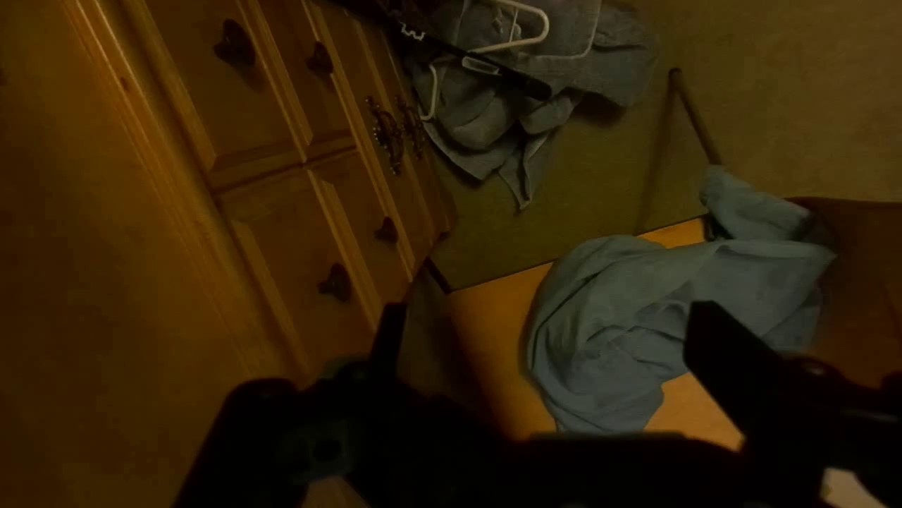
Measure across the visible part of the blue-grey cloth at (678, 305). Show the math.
Actual size ~ 34.1 cm
Edges: (536, 388), (808, 230)
Size in the image = sqrt((808 - 536)**2 + (388 - 230)**2) = 315 px
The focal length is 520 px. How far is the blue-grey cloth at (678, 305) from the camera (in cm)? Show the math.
Depth = focal length * actual size / size in the image = 520 * 34.1 / 315 = 56.3 cm
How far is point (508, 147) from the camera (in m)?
0.924
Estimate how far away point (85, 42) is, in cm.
26.5
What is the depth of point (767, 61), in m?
0.889
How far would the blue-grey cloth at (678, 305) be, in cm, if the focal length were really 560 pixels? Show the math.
Depth = focal length * actual size / size in the image = 560 * 34.1 / 315 = 60.6 cm
